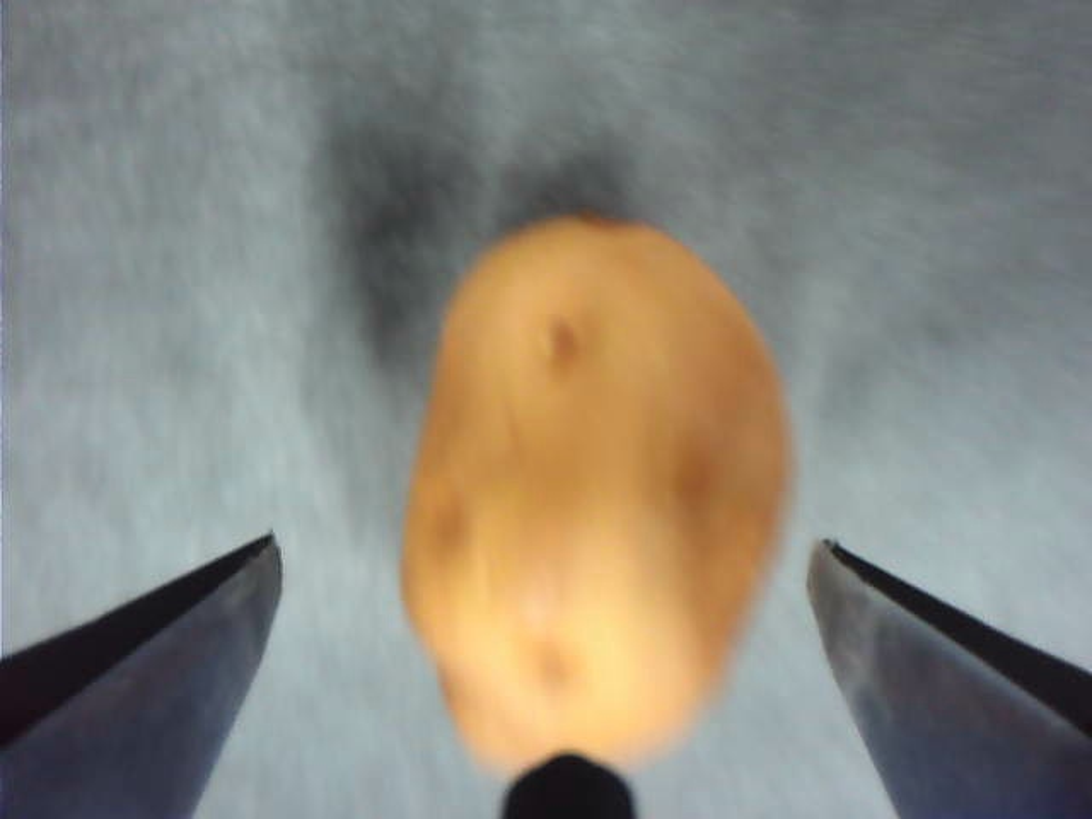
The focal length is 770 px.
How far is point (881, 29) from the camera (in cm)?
14.5
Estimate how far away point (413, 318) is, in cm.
16.3
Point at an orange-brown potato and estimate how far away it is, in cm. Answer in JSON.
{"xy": [601, 476], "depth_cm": 11.2}
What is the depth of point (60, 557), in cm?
18.3
